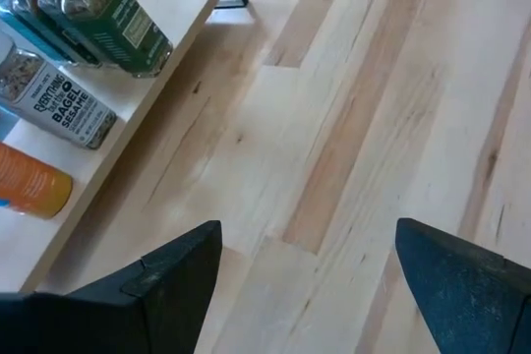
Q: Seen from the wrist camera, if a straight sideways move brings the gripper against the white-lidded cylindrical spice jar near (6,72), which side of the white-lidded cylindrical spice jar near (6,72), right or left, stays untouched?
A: left
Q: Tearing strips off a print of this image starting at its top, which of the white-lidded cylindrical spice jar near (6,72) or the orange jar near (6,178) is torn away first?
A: the white-lidded cylindrical spice jar
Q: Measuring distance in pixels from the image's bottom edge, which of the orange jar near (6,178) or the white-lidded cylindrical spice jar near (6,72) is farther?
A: the white-lidded cylindrical spice jar
